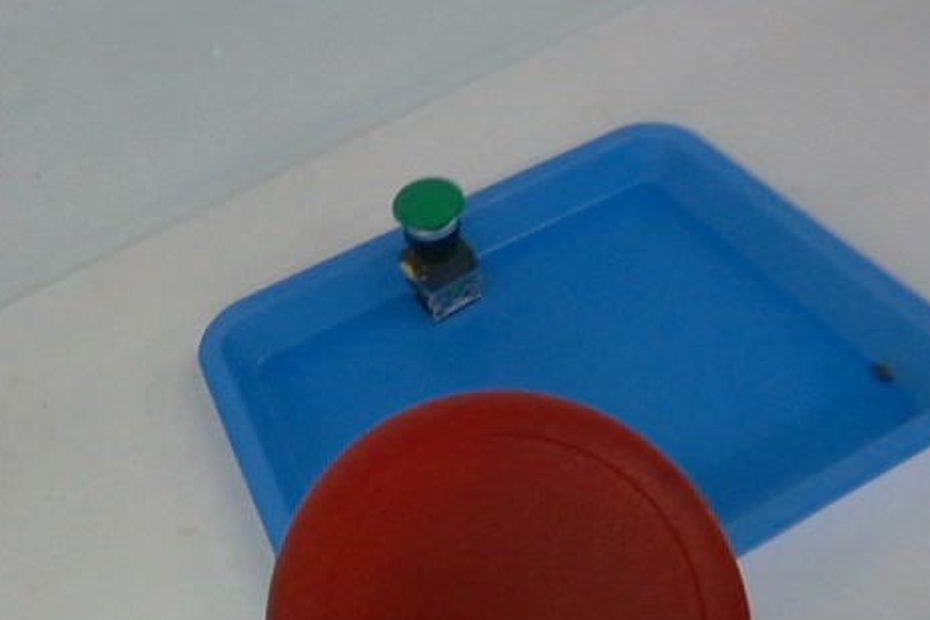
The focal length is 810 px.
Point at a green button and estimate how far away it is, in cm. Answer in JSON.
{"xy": [428, 206], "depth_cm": 42.1}
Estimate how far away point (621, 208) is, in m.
0.504
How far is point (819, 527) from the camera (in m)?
0.355
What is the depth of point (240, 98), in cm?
58.7
